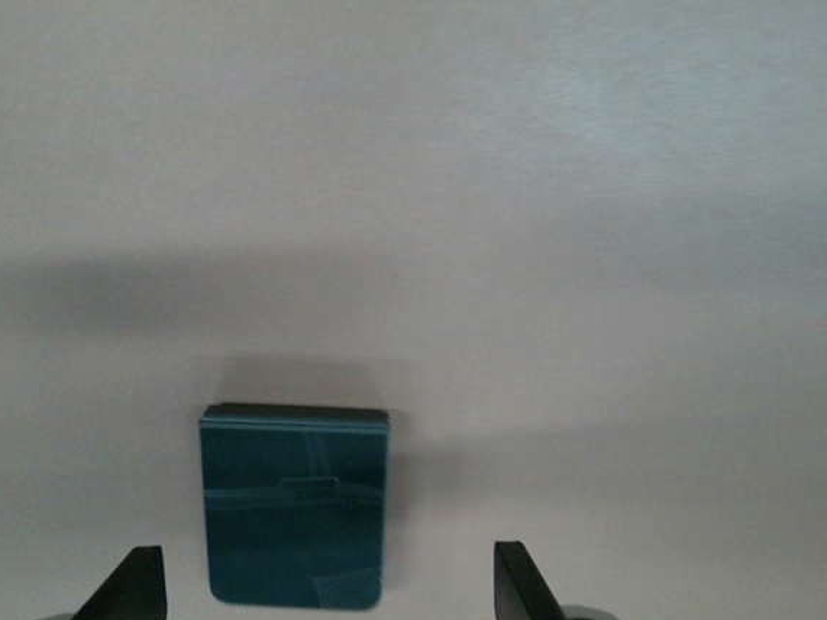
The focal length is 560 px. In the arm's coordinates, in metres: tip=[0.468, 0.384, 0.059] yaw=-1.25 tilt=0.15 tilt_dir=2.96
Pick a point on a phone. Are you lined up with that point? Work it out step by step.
Phone: pixel (296, 509)
Where the gripper would land: (345, 478)
Offset right in the picture ≈ -0.019 m
Offset up in the picture ≈ -0.014 m
Picture right, in the arm's axes = (cos(yaw), sin(yaw)) = (cos(-1.25), sin(-1.25)) = (0.315, -0.949)
Picture up, in the arm's axes = (-sin(yaw), cos(yaw)) = (0.949, 0.315)
Move = offset right · picture right + offset up · picture up = -0.019 · (0.315, -0.949) + (-0.014) · (0.949, 0.315) = (-0.019, 0.014) m
Goal = tip + move = (0.468, 0.384) + (-0.019, 0.014) = (0.449, 0.398) m
Length of the move = √((-0.019)² + 0.014²) = 0.024 m
Lined up (within 0.02 m)? 0.024 ≥ 0.02, so no
